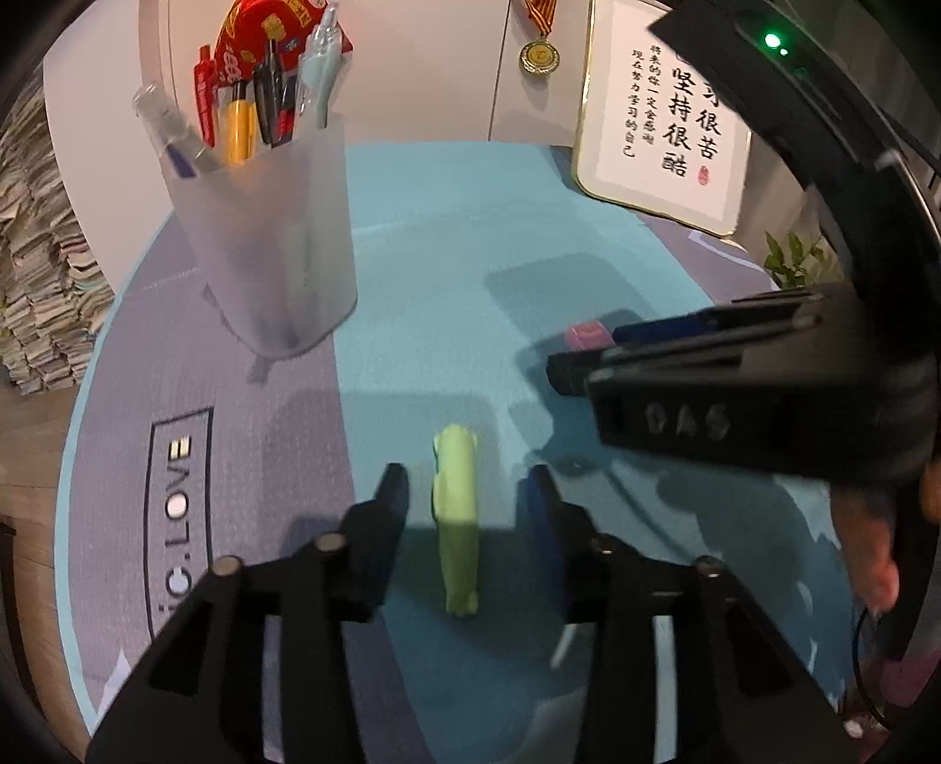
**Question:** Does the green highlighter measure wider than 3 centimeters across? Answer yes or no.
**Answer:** no

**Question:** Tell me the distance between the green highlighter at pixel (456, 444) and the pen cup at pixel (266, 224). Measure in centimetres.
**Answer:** 10.6 centimeters

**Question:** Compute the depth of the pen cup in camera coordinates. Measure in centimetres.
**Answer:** 10.2 centimeters

